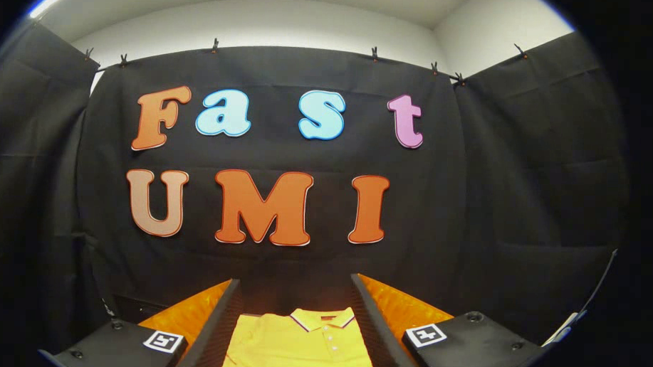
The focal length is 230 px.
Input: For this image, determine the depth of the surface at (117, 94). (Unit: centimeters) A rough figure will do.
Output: 68
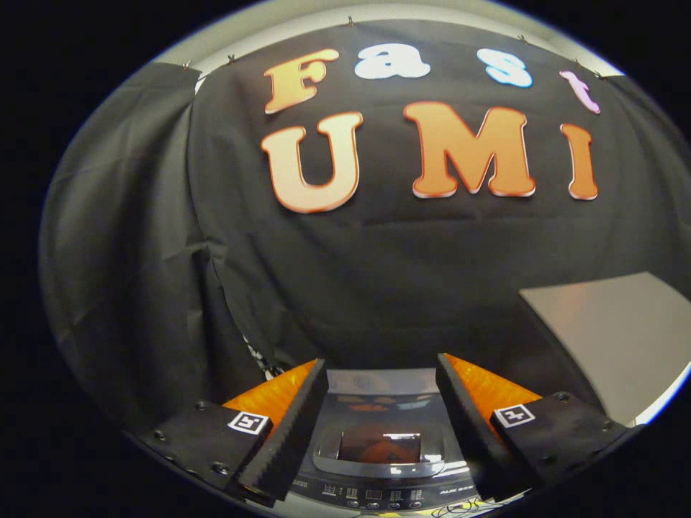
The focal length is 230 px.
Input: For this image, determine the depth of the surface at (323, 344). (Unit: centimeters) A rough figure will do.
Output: 82
